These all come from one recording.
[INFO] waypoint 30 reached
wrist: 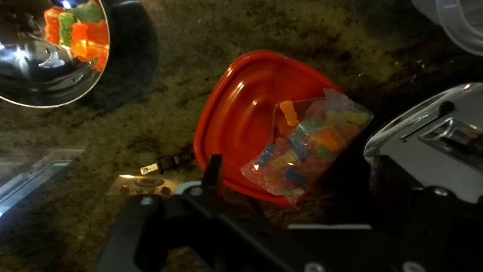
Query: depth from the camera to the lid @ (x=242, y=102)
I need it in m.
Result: Depth: 0.290 m.
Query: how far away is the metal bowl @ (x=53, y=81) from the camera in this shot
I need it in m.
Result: Roughly 0.234 m from the viewpoint.
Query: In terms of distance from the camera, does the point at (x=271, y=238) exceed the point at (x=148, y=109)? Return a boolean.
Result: False
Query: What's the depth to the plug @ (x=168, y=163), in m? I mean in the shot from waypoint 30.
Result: About 0.295 m.
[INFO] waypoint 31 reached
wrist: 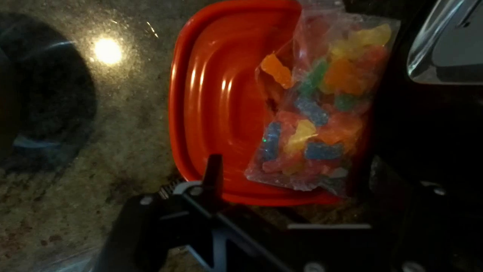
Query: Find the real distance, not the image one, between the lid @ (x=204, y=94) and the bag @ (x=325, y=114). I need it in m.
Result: About 0.090 m, straight-line.
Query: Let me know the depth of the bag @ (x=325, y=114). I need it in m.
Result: Roughly 0.193 m from the viewpoint.
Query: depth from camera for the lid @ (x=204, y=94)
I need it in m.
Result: That's 0.212 m.
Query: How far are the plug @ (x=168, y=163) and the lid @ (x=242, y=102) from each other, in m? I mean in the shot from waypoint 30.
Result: That's roughly 0.102 m.
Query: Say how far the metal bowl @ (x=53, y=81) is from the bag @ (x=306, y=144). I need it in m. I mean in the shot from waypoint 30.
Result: roughly 0.237 m
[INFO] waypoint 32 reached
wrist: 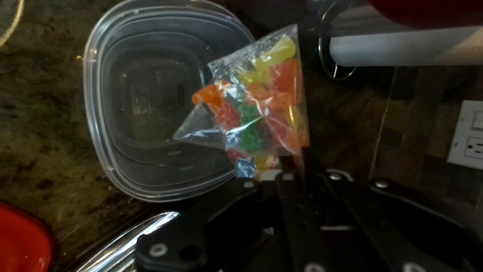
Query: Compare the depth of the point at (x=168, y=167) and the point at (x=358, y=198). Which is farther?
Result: The farther one is the point at (x=168, y=167).
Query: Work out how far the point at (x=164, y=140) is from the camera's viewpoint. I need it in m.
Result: About 0.316 m from the camera.
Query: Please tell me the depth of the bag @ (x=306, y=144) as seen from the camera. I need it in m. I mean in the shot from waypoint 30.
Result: Roughly 0.284 m.
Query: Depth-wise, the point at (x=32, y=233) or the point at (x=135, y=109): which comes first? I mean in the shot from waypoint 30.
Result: The closer one is the point at (x=135, y=109).
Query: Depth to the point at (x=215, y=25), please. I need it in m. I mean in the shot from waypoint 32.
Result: About 0.245 m from the camera.
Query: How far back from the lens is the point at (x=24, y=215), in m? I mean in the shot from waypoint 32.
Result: Approximately 0.249 m.
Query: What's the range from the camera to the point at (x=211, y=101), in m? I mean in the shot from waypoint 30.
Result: It's about 0.282 m away.
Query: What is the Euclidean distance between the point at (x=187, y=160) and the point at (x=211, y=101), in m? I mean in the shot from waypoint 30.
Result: Close to 0.074 m.
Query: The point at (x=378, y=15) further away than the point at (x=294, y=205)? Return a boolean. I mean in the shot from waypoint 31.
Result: False
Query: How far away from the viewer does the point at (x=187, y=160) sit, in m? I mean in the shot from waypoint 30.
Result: About 0.308 m.
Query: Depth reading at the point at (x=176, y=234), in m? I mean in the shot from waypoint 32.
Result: Its depth is about 0.090 m.
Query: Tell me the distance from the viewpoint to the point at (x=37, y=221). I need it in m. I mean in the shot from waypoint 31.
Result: Looks like 0.243 m.
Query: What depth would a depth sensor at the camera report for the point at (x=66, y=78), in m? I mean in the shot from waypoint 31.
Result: Depth: 0.216 m.
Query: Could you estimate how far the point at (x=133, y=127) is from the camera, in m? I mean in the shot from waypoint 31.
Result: Depth: 0.226 m.
